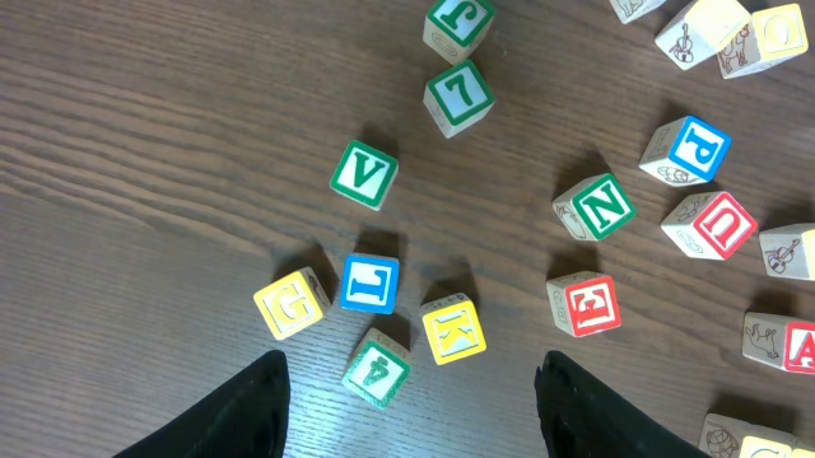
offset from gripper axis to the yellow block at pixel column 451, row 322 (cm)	right by 2.3 / down by 7.7
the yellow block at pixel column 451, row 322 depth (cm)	23.3
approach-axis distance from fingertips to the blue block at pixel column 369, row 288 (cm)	12.3
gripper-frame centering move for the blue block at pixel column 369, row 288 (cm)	left by 2.2 / down by 5.9
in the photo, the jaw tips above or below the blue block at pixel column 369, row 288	below
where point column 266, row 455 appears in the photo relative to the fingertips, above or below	below
